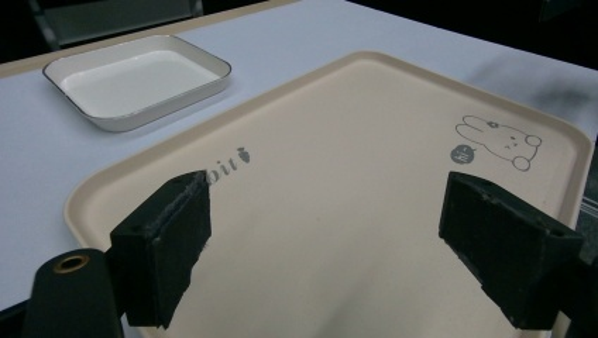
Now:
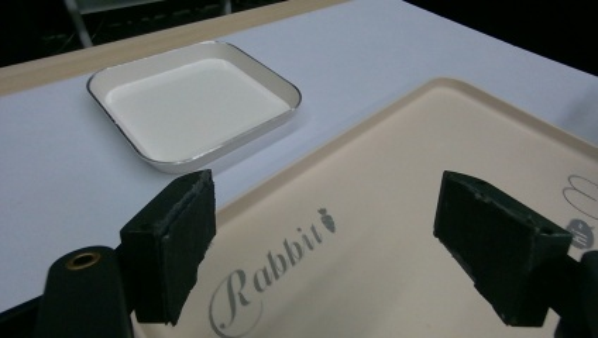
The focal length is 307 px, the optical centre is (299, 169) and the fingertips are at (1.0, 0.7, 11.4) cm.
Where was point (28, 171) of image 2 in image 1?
out of view
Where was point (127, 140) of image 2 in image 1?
[73, 104]
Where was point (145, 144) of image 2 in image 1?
[89, 107]
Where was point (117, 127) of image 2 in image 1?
[67, 97]
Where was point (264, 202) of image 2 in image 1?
[190, 144]
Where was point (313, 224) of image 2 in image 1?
[231, 158]
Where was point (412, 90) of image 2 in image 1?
[332, 60]
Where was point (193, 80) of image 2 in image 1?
[141, 66]
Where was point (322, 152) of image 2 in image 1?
[243, 107]
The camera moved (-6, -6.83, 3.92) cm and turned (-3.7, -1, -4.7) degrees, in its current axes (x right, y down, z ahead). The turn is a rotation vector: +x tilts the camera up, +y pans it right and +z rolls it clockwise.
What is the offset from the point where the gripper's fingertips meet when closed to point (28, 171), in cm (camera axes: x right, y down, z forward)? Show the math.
In image 1: out of view, so can't triangulate
Depth by eye: about 22.5 cm
Right of the camera = (x - centre x) * depth / focal length = (28 - 299) * 22.5 / 307 = -19.9 cm
Down from the camera = (y - centre y) * depth / focal length = (171 - 169) * 22.5 / 307 = 0.1 cm
From the fingertips = (right, down, depth) - fingertips = (-19.9, 0.1, 22.5) - (1.0, 0.7, 11.4) = (-20.9, -0.6, 11.1) cm
Would the fingertips close on that exact spot? no
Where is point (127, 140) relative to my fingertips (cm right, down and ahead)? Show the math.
In image 1: (73, 104)
Lens distortion: small
With the camera's turn undone = (73, 104) rotated by (3.7, 1, 4.7) degrees = (84, 66)
Disparity in y = 66 - 140 = -74 px
Pixels from centre = 66 - 169 = -103 px
Depth = (focal length * move down - pixels from centre * move ahead) / disparity = (307 * (-6.83) - (-103) * 3.92) / (-74) = (-2096.81 - (-403.76)) / (-74) = -1693.05 / (-74) = 22.9 cm
Right of the camera = (x - centre x) * depth / focal length = (127 - 299) * 22.9 / 307 = -12.8 cm
Down from the camera = (y - centre y) * depth / focal length = (140 - 169) * 22.9 / 307 = -2.2 cm
From the fingertips = (right, down, depth) - fingertips = (-12.8, -2.2, 22.9) - (1.0, 0.7, 11.4) = (-13.8, -2.9, 11.5) cm
Would the fingertips close on that exact spot? no
